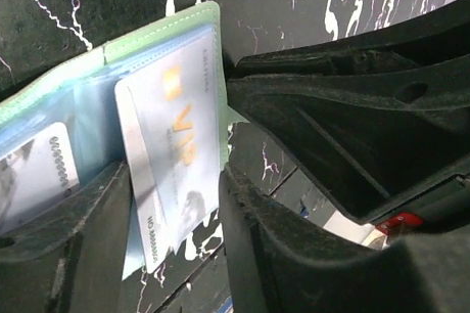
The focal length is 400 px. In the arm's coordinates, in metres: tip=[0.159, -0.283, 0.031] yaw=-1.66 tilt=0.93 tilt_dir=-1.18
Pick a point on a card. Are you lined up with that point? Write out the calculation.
Card: at (167, 101)
Where the gripper would land, going straight down: (161, 165)
Gap right in the picture ≈ 0.005 m
Gap up in the picture ≈ 0.024 m
Picture right, in the arm's axes = (cos(yaw), sin(yaw)) = (cos(-1.66), sin(-1.66)) = (-0.089, -0.996)
Picture up, in the arm's axes = (-sin(yaw), cos(yaw)) = (0.996, -0.089)
Move = gap right × picture right + gap up × picture up = 0.005 × (-0.089, -0.996) + 0.024 × (0.996, -0.089) = (0.023, -0.007) m
New position = tip + move = (0.159, -0.283) + (0.023, -0.007) = (0.182, -0.290) m
Length of the move = √(0.023² + (-0.007)²) = 0.024 m
Lined up (within 0.02 m)? 0.024 ≥ 0.02, so no
